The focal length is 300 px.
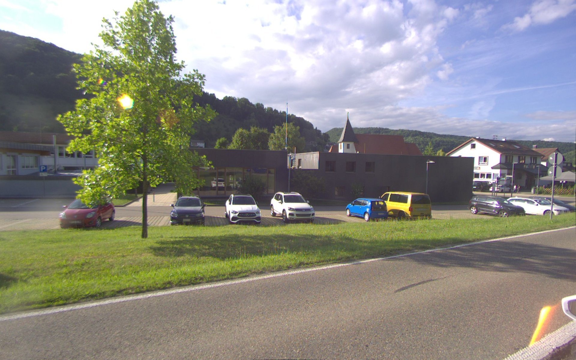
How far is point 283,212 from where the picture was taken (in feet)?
60.6

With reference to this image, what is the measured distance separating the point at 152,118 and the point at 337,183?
85.8 feet

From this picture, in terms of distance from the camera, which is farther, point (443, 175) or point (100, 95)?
point (443, 175)

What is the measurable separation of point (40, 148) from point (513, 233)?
4808 centimetres

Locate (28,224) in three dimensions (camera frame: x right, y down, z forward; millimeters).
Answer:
(-13405, 2077, 15159)

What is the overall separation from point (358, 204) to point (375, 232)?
10846mm

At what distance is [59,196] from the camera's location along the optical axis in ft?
87.4

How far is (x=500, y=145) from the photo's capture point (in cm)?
6039

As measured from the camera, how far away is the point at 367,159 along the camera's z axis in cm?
3434

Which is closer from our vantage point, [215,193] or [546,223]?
[546,223]

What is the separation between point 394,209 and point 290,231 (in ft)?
43.2

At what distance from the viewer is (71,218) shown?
47.2 ft

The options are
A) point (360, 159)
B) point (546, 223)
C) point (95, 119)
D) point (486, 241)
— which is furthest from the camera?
point (360, 159)

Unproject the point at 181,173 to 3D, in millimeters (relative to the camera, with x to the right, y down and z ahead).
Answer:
(-3344, -250, 9092)

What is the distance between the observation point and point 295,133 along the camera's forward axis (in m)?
73.0

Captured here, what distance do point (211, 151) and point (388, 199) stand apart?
17148 millimetres

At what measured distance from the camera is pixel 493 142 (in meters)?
61.1

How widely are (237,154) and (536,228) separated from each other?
24436mm

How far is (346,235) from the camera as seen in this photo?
31.2 ft

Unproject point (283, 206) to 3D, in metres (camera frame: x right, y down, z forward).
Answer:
(-0.41, 1.46, 18.34)

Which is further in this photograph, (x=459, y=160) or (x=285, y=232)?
(x=459, y=160)

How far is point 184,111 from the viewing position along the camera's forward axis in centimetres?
1017

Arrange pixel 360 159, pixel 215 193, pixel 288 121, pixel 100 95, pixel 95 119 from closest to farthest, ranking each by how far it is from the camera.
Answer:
pixel 95 119 < pixel 100 95 < pixel 215 193 < pixel 360 159 < pixel 288 121
